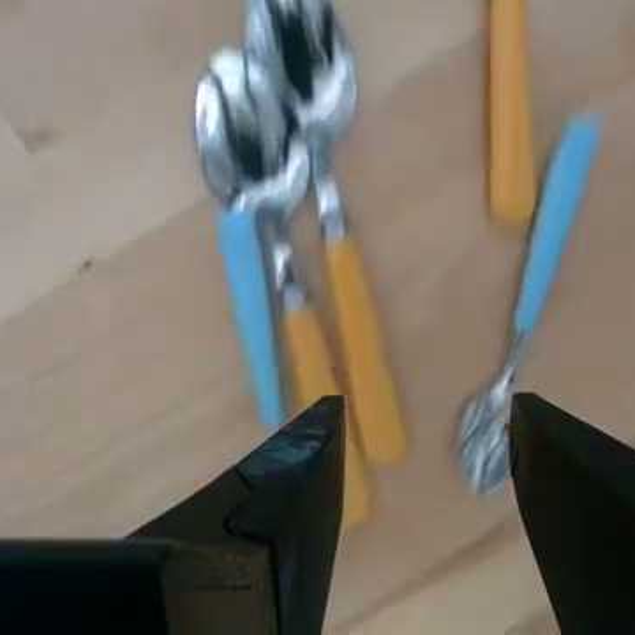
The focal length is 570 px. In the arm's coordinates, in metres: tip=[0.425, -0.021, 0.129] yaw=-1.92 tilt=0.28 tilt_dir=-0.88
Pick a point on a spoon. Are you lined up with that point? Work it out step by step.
Spoon: pixel (482, 433)
Where the gripper would land: (349, 337)
Offset right in the image: about 0.058 m
Offset up in the image: about -0.044 m
Image right, in the arm's axes = (cos(yaw), sin(yaw)) = (cos(-1.92), sin(-1.92)) = (-0.342, -0.940)
Image up, in the arm's axes = (-sin(yaw), cos(yaw)) = (0.940, -0.342)
Move = offset right * image right + offset up * image up = 0.058 * (-0.342, -0.940) + (-0.044) * (0.940, -0.342) = (-0.061, -0.039) m
Target = tip + move = (0.425, -0.021) + (-0.061, -0.039) = (0.364, -0.060) m
Distance to move = sqrt((-0.061)^2 + (-0.039)^2) = 0.072 m
Lined up (within 0.02 m)? 0.072 >= 0.02, so no
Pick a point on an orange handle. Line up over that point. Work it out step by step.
Orange handle: pixel (373, 399)
Where the gripper would land: (349, 337)
Offset right in the image: about 0.010 m
Offset up in the image: about -0.026 m
Image right, in the arm's axes = (cos(yaw), sin(yaw)) = (cos(-1.92), sin(-1.92)) = (-0.342, -0.940)
Image up, in the arm's axes = (-sin(yaw), cos(yaw)) = (0.940, -0.342)
Move = offset right * image right + offset up * image up = 0.010 * (-0.342, -0.940) + (-0.026) * (0.940, -0.342) = (-0.028, -0.001) m
Target = tip + move = (0.425, -0.021) + (-0.028, -0.001) = (0.397, -0.022) m
Distance to move = sqrt((-0.028)^2 + (-0.001)^2) = 0.028 m
Lined up before the move (within 0.02 m)? 0.028 >= 0.02, so no
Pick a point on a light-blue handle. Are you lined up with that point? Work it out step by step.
Light-blue handle: pixel (565, 184)
Where the gripper would land: (349, 337)
Offset right in the image: about 0.088 m
Offset up in the image: about 0.062 m
Image right, in the arm's axes = (cos(yaw), sin(yaw)) = (cos(-1.92), sin(-1.92)) = (-0.342, -0.940)
Image up, in the arm's axes = (-sin(yaw), cos(yaw)) = (0.940, -0.342)
Move = offset right * image right + offset up * image up = 0.088 * (-0.342, -0.940) + 0.062 * (0.940, -0.342) = (0.028, -0.104) m
Target = tip + move = (0.425, -0.021) + (0.028, -0.104) = (0.453, -0.125) m
Distance to move = sqrt(0.028^2 + (-0.104)^2) = 0.108 m
Lined up (within 0.02 m)? 0.108 >= 0.02, so no
